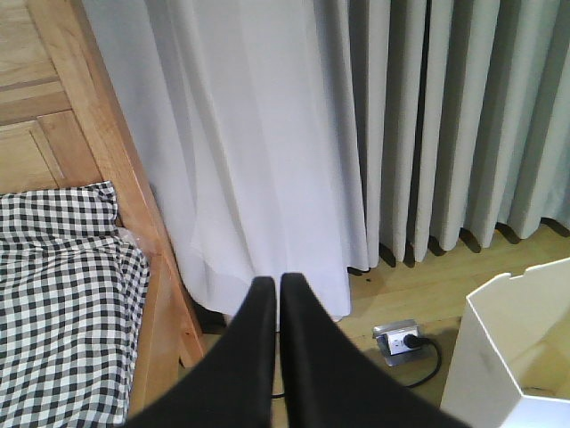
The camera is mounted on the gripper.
camera to the surface at (75, 51) longer than camera to the surface at (248, 393)? (Y/N)
Answer: Y
From this vantage point, how far off is the surface at (545, 174) (cm)? A rough figure will do. Digits only.
Answer: 126
Camera-to-surface at (80, 144) range (cm)? A rough figure will do. Digits only.
Answer: 81
Is the surface at (519, 186) less than 300 cm away from where the picture was taken? (Y/N)
Answer: Y
Can you tell me which is farther away, the surface at (370, 316) or the surface at (101, 48)?
Answer: surface at (370, 316)
Between the surface at (80, 144) and the surface at (545, 174), what's the distance (cm)? A rough figure will do. Digits only.
Answer: 121
